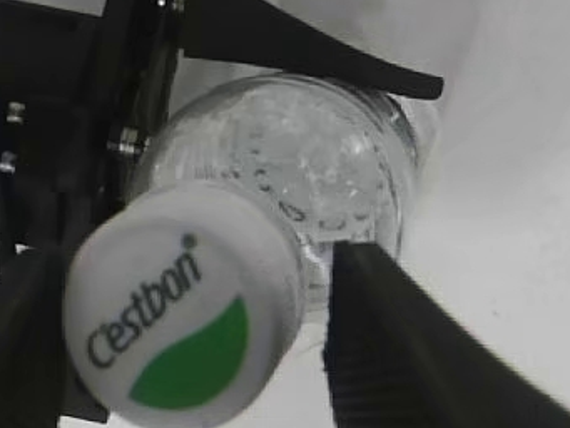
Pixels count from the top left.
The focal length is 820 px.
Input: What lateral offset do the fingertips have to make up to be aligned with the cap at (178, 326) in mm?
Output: From here, 3 mm to the left.
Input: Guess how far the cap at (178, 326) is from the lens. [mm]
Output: I'd say 105 mm.
